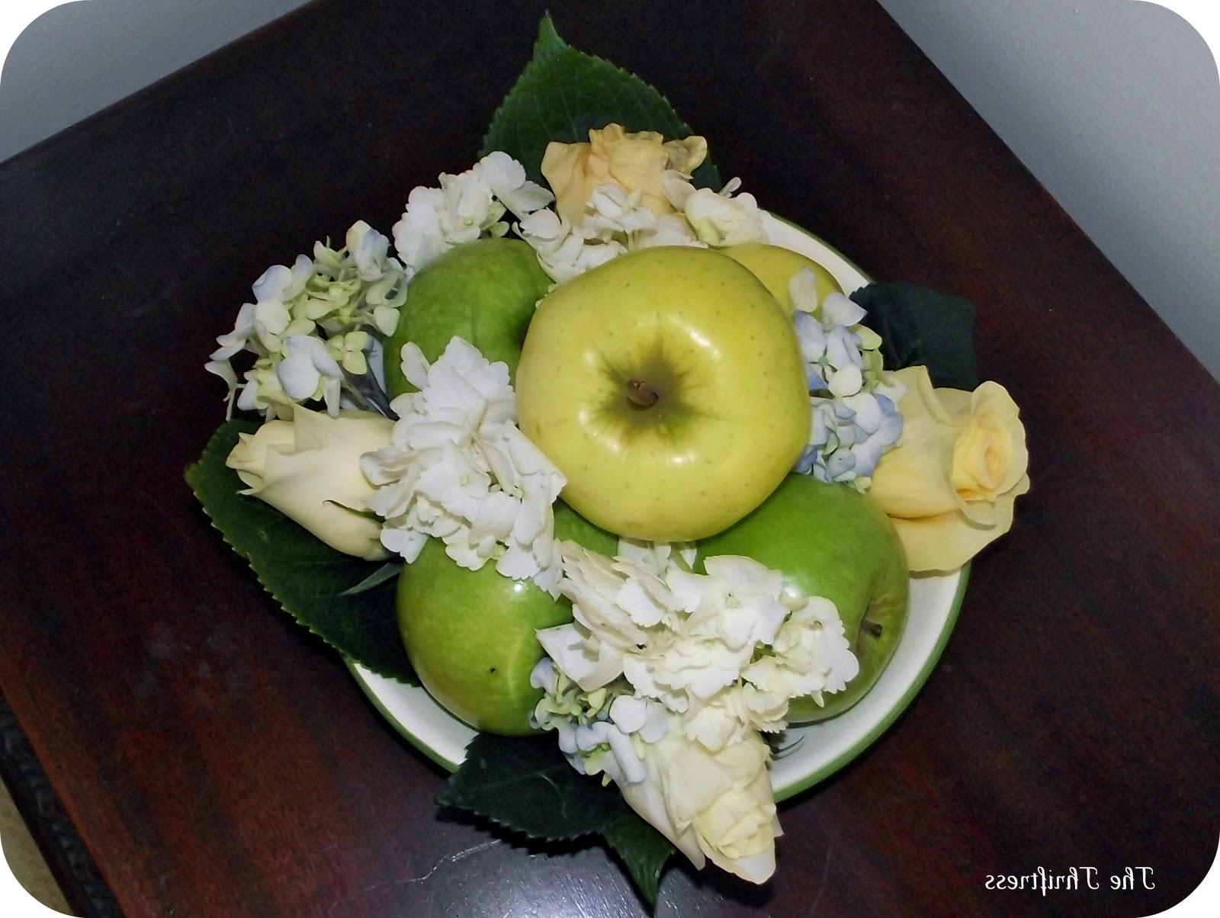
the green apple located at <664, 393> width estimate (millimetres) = 79
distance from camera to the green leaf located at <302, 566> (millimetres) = 528
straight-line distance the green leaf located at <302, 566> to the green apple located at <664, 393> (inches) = 5.2
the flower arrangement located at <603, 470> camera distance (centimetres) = 47.2
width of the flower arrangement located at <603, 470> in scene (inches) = 8.3
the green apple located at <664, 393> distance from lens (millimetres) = 472
